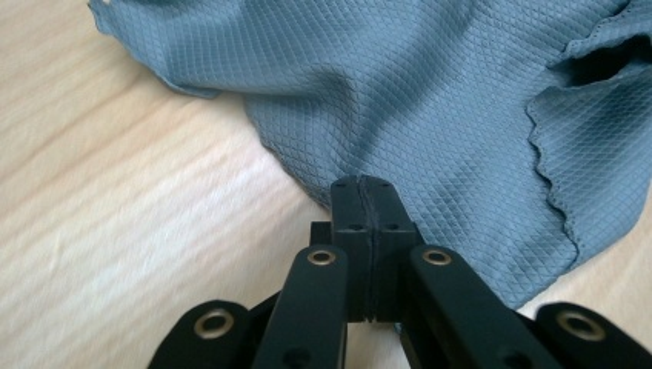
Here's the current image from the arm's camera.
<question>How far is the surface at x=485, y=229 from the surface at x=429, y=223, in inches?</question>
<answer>0.7 inches</answer>
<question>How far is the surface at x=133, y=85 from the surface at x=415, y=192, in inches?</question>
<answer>4.5 inches</answer>
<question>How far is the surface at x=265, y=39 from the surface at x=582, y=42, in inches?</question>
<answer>4.9 inches</answer>
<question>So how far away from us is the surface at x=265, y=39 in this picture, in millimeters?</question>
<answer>125 millimeters</answer>
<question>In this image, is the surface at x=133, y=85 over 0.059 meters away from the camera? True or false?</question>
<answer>True</answer>
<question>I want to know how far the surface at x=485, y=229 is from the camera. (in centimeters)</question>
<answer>10.3 centimeters</answer>
